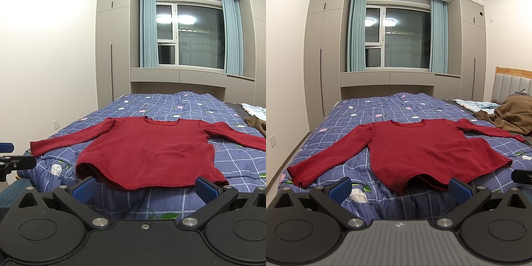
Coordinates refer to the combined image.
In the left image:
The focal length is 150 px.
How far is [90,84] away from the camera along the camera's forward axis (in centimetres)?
212.3

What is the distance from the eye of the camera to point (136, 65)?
7.527 feet

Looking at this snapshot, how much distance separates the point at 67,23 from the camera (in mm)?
1341

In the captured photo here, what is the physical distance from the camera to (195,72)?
181.9cm

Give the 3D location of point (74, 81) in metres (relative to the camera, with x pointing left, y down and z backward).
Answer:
(0.737, -0.655, -1.755)

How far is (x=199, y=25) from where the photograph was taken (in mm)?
2106

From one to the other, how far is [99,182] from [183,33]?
9.478 ft

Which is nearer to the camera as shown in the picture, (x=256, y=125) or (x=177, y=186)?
(x=177, y=186)

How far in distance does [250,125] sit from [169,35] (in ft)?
7.78

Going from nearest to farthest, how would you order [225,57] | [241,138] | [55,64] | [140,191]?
[140,191], [241,138], [55,64], [225,57]

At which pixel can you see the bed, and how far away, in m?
[245,163], 0.332 m

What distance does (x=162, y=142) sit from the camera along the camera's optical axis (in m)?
0.49

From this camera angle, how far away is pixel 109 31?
1897mm

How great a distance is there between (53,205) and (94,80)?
2.33 metres

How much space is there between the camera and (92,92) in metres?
2.20

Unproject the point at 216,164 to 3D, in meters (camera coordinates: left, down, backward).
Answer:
(-0.221, 0.081, -0.356)

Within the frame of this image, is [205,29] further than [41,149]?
Yes

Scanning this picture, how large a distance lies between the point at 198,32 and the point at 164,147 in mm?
2785
